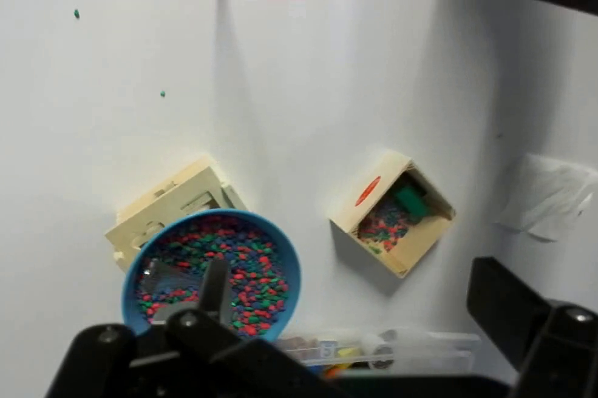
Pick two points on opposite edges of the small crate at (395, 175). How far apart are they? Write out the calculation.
Physical size ~ 14.6 cm
Edges: (361, 182), (432, 244)
Size in the image = sqrt((432 - 361)**2 + (244 - 182)**2) = 94 px
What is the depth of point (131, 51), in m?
0.509
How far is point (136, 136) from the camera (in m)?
0.543
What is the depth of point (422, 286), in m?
0.769
